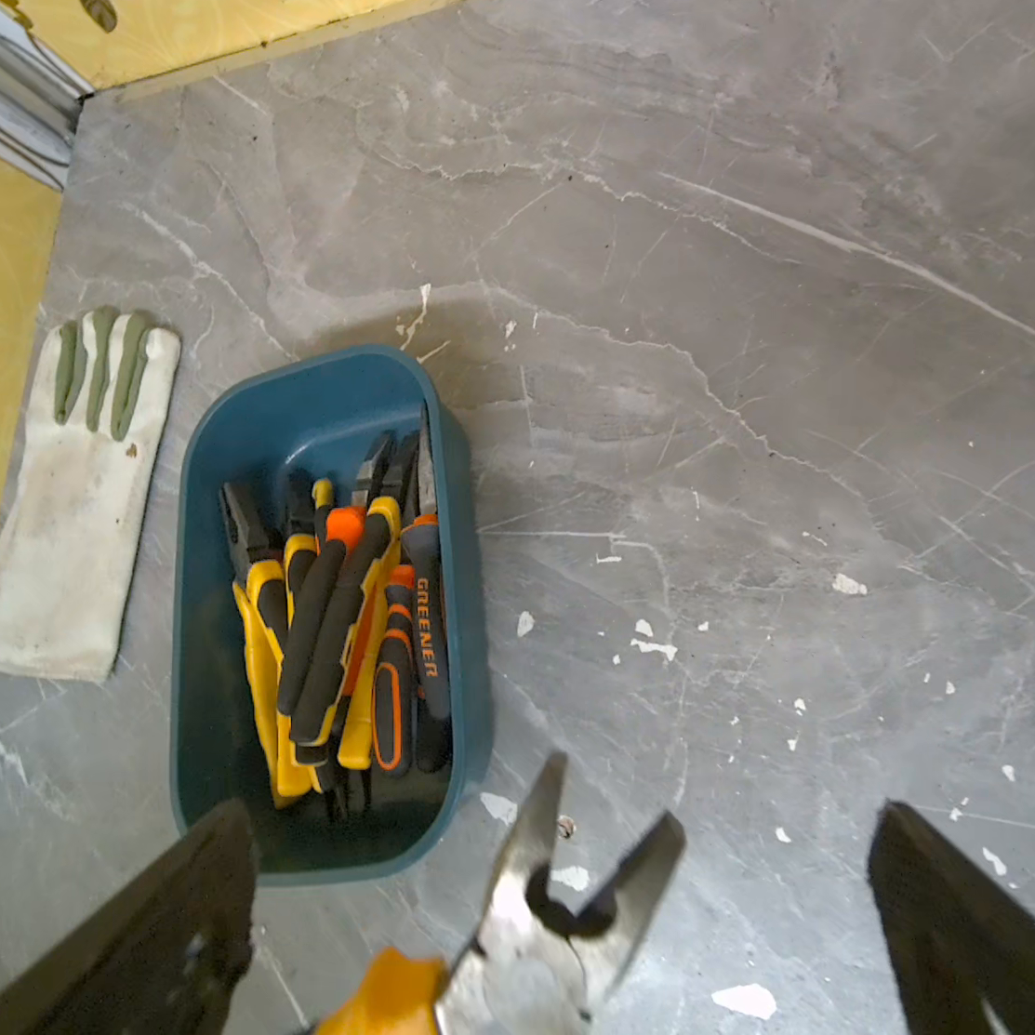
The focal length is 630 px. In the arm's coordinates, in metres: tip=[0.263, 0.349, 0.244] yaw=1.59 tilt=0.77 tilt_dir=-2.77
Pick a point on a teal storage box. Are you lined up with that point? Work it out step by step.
Teal storage box: pixel (311, 375)
Spot straight below the gripper: (703, 712)
Gap right in the image ≈ -0.199 m
Gap up in the image ≈ 0.166 m
Image right, in the arm's axes = (cos(yaw), sin(yaw)) = (cos(1.59), sin(1.59)) = (-0.019, 1.000)
Image up, in the arm's axes = (-sin(yaw), cos(yaw)) = (-1.000, -0.019)
Move = gap right * image right + gap up * image up = -0.199 * (-0.019, 1.000) + 0.166 * (-1.000, -0.019) = (-0.162, -0.202) m
Goal = tip + move = (0.263, 0.349) + (-0.162, -0.202) = (0.101, 0.147) m
Distance to move = sqrt((-0.162)^2 + (-0.202)^2) = 0.259 m
Lined up (within 0.02 m)? 0.259 >= 0.02, so no
